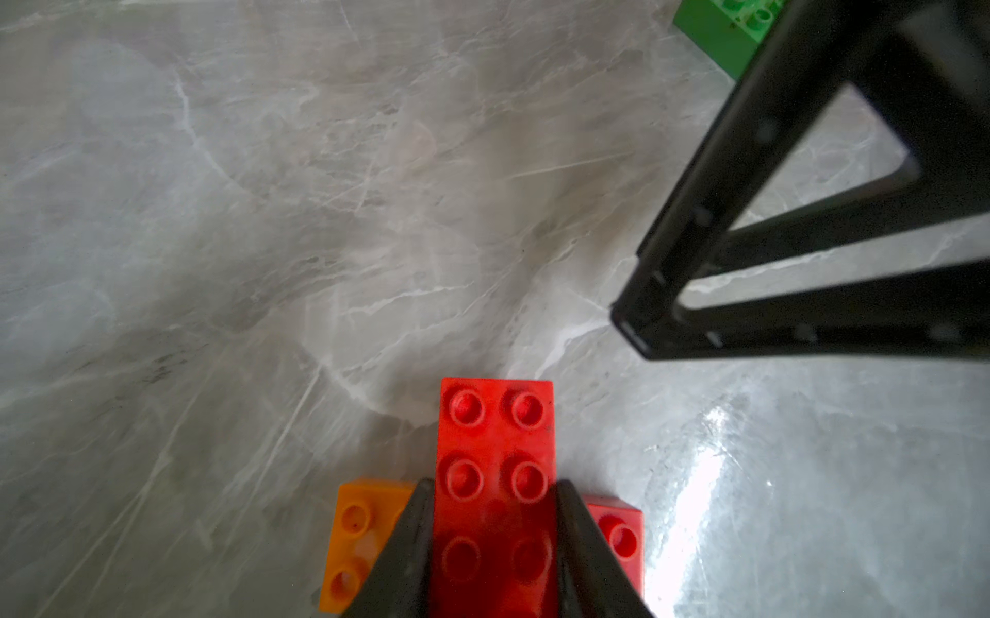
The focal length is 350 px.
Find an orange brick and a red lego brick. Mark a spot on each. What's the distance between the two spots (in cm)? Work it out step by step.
Orange brick: pixel (373, 500), depth: about 11.0 cm
Red lego brick: pixel (493, 576), depth: about 8.1 cm
Difference across the image: about 3.8 cm
Depth difference = 11.0 - 8.1 = 2.9 cm
Total distance = sqrt(difference across the image^2 + depth difference^2) = sqrt(3.8^2 + 2.9^2) = 4.8 cm
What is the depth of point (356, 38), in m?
0.19
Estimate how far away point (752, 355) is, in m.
0.07
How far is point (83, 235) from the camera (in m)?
0.15
